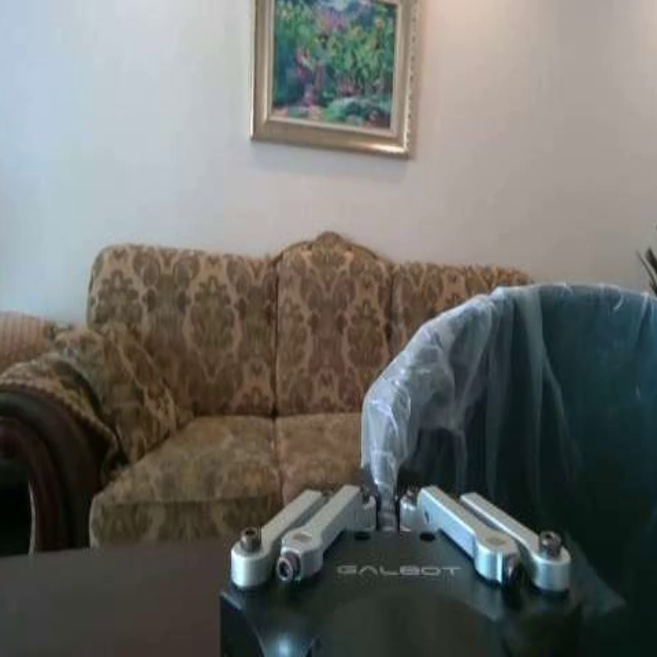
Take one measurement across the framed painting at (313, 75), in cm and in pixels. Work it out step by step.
Real size ≈ 80.4 cm
Edge pixels: (253, 74), (413, 78)
Size in pixels = √((413 - 253)² + (78 - 74)²) = 160 px
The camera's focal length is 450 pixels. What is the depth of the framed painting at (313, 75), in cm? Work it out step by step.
Depth = focal length · real size / size in pixels = 450 · 80.4 / 160 = 226.1 cm
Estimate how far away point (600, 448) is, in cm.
31.2
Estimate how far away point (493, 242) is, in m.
2.51
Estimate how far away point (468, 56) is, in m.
2.39
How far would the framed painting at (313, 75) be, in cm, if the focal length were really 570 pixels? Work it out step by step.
Depth = focal length · real size / size in pixels = 570 · 80.4 / 160 = 286.4 cm
